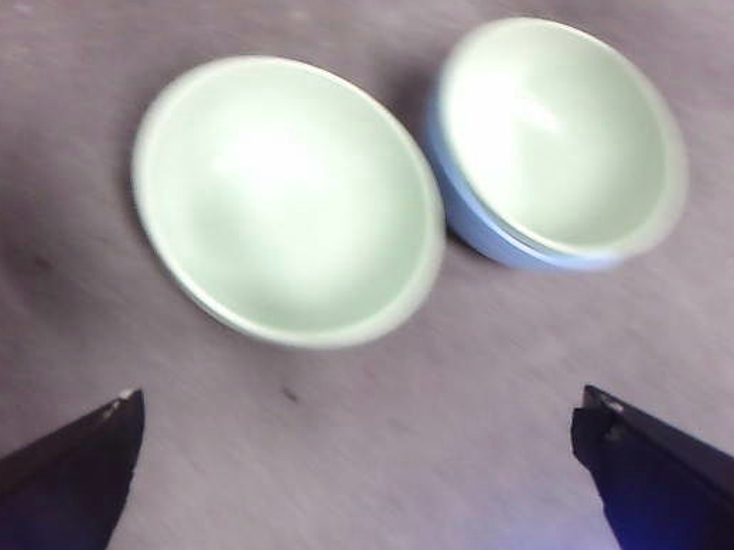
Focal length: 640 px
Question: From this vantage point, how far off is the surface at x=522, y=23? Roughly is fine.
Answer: 0.37 m

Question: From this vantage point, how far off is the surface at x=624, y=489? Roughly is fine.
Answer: 0.11 m

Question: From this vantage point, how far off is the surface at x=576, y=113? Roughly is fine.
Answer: 0.41 m

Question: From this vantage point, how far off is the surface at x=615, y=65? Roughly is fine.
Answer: 0.39 m

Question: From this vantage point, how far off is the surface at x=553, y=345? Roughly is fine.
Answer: 0.38 m

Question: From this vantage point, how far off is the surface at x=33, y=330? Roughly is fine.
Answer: 0.28 m

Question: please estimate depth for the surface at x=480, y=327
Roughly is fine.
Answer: 0.37 m

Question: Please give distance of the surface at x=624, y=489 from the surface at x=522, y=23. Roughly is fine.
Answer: 0.32 m

